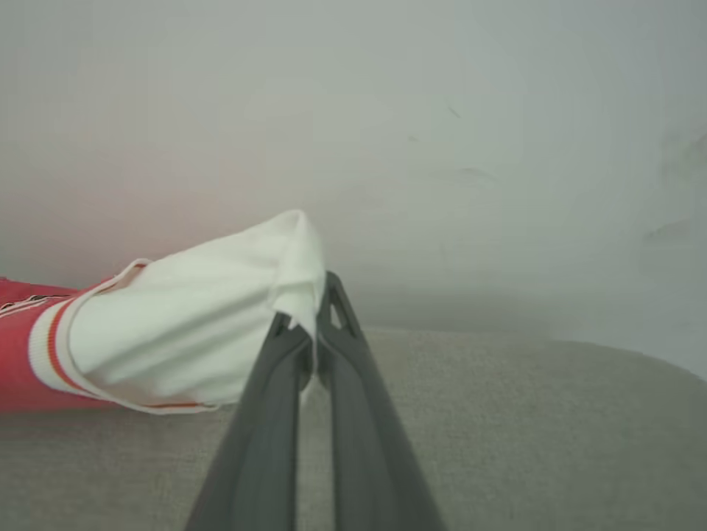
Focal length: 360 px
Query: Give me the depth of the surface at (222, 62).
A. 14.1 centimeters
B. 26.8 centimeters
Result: B.
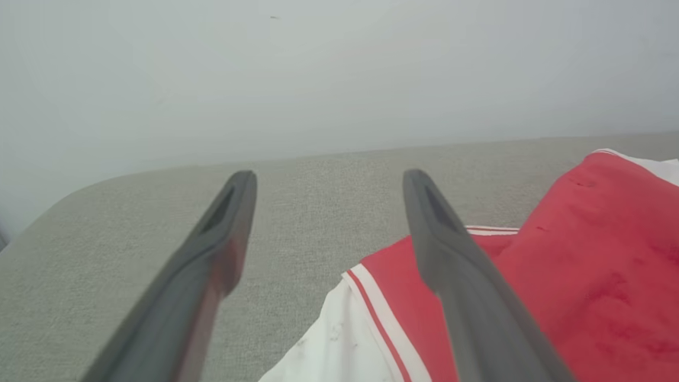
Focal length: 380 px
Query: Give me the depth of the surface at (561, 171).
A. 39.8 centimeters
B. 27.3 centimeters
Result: A.
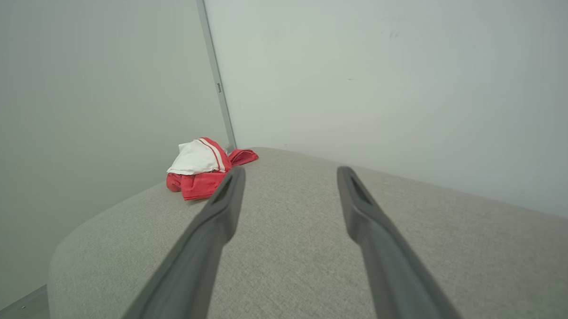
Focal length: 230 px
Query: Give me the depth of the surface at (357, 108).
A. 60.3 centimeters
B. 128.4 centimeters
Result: A.
